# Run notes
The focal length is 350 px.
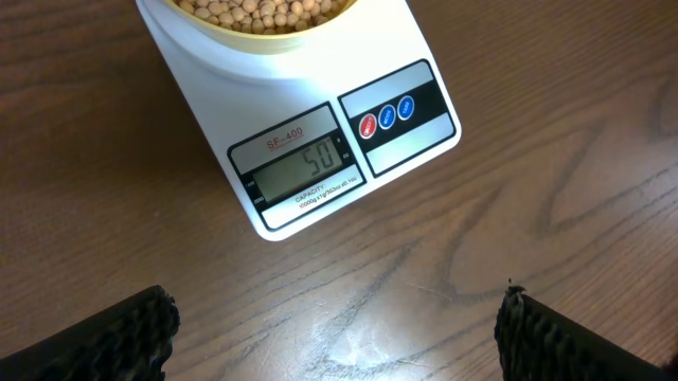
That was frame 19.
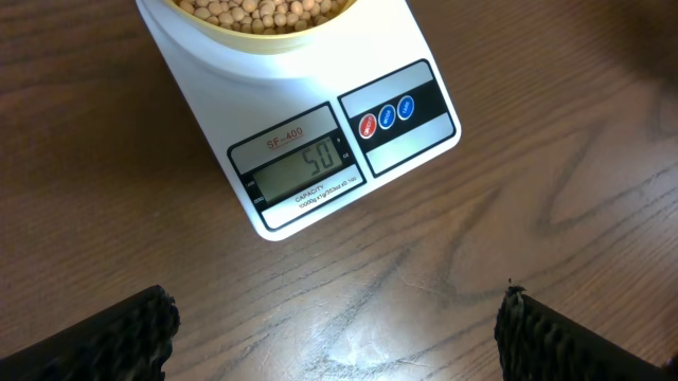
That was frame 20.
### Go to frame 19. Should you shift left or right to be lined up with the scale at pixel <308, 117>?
Left!

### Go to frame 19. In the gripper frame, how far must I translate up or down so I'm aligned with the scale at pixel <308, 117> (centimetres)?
2.2 cm up relative to the gripper axis.

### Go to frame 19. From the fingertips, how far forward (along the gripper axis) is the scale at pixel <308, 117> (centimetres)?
Estimated 13.2 cm.

